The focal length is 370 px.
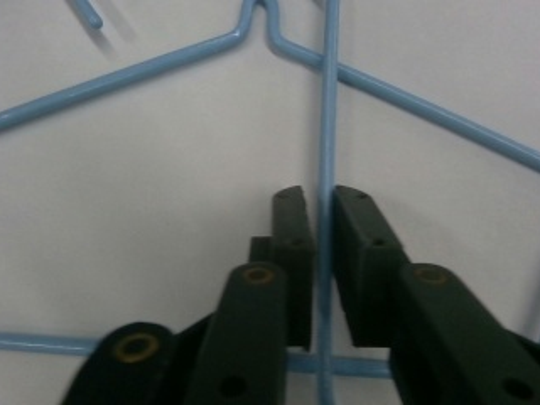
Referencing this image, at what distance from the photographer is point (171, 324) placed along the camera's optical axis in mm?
109

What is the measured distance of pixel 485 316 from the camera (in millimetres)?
56

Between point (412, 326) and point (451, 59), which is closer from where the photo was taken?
point (412, 326)

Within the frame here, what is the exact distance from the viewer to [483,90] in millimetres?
116

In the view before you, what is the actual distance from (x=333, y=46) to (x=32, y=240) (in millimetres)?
113

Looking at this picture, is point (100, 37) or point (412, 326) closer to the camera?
point (412, 326)

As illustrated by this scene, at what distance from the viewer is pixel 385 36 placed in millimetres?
121

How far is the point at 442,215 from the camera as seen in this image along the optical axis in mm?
110

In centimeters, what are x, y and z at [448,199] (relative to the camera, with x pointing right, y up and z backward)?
(5.5, 0.1, -11.1)

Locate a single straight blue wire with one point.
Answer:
(326,127)

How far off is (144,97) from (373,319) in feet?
0.322

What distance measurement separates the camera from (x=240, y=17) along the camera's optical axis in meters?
0.123

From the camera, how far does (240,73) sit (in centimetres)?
12.2

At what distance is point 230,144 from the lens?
0.118m

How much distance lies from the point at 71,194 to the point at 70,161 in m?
0.011

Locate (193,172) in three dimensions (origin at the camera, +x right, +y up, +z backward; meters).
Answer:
(-0.024, 0.009, -0.117)
